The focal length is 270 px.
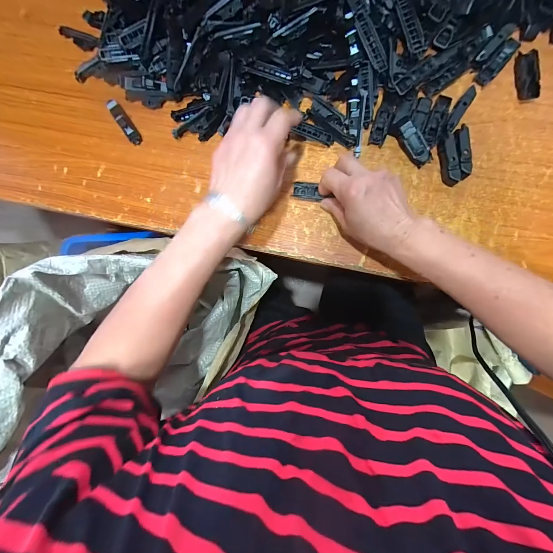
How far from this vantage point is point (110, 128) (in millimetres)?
416

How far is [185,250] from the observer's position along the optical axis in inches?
10.57

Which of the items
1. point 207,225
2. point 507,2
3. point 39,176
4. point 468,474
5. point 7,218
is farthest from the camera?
point 7,218

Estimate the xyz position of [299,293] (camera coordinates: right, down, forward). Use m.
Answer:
(0.084, 0.061, 0.970)

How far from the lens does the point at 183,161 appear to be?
0.405 metres

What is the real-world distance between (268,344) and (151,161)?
1.109ft

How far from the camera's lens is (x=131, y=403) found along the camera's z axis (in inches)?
9.41

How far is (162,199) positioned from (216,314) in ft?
0.635

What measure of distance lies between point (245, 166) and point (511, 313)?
11.45 inches

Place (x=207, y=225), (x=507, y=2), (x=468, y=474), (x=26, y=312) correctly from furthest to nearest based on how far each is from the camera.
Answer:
1. (x=507, y=2)
2. (x=26, y=312)
3. (x=207, y=225)
4. (x=468, y=474)

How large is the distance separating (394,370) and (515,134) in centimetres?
37.0

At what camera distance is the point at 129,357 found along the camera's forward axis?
0.247 metres

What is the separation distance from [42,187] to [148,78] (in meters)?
0.234

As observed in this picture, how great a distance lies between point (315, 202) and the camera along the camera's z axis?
1.254 feet

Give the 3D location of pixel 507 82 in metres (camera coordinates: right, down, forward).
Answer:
(0.312, -0.262, 0.364)

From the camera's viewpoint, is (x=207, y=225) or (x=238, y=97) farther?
(x=238, y=97)

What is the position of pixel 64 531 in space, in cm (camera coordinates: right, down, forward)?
(-11.0, 13.2, 13.9)

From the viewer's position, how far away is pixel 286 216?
388 millimetres

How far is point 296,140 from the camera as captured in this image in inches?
15.36

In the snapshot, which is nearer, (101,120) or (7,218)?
(101,120)

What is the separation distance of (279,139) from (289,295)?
28.74 inches

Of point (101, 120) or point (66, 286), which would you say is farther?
point (101, 120)

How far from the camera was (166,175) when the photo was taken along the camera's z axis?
406 mm
